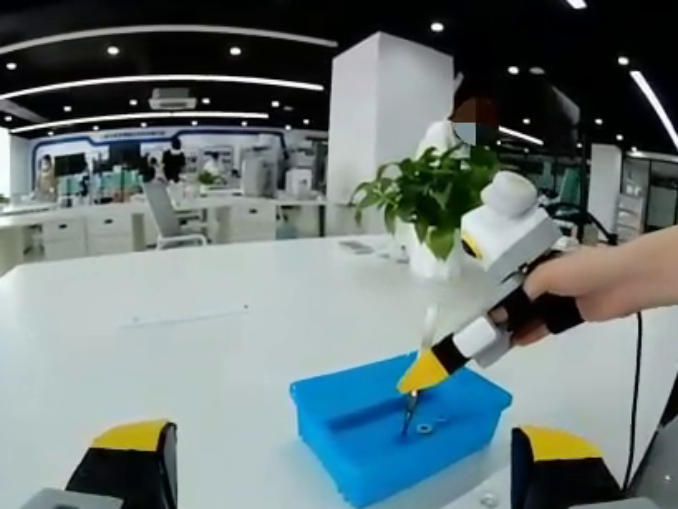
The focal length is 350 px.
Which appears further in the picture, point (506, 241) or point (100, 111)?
point (100, 111)

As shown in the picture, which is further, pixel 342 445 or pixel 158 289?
pixel 158 289

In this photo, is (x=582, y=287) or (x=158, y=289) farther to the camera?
(x=158, y=289)

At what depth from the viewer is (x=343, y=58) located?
3.512 metres

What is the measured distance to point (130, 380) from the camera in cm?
35.3

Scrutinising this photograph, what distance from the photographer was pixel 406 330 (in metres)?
0.536

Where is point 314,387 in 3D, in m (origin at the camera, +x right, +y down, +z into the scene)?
(-0.023, 0.120, 0.300)

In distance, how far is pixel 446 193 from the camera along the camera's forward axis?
2.244ft

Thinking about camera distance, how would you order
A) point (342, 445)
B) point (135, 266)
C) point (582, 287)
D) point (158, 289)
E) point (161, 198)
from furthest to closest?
1. point (161, 198)
2. point (135, 266)
3. point (158, 289)
4. point (342, 445)
5. point (582, 287)

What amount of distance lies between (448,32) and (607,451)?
3.806 meters

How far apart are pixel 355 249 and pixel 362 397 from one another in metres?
0.807

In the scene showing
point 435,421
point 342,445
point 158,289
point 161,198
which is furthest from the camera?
point 161,198

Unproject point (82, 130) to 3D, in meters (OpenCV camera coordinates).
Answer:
(-4.253, -2.066, 4.353)

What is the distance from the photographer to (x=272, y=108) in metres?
5.033

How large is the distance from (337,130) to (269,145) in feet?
5.792

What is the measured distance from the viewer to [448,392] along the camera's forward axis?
0.338 meters

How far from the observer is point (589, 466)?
0.061 m

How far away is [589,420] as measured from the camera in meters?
0.283

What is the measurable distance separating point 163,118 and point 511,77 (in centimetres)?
511.5

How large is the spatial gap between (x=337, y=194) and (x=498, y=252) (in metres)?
3.622

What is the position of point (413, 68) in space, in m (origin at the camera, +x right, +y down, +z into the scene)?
(0.741, -1.877, 3.114)

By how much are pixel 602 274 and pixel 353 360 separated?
323mm

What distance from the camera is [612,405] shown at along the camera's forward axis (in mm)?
298
